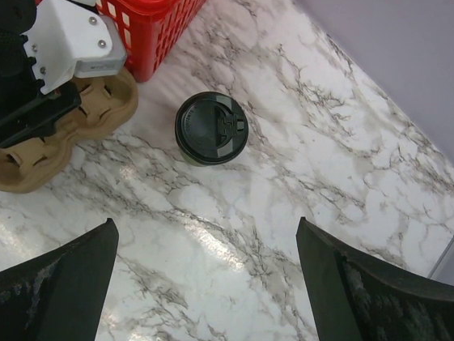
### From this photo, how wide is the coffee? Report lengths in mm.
87 mm

